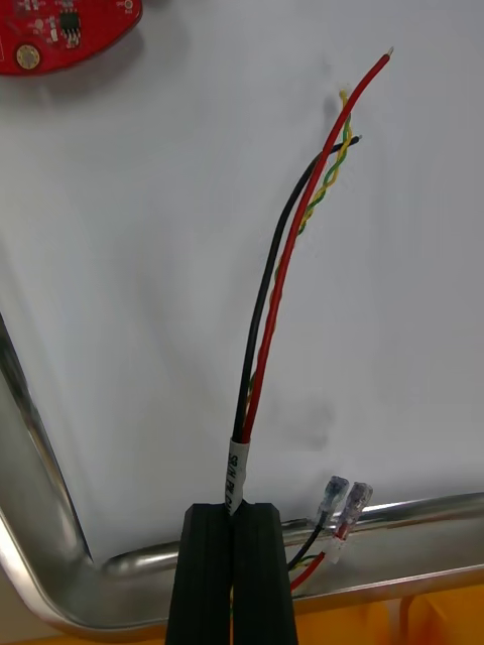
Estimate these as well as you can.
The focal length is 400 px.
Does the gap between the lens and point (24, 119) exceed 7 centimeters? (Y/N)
Y
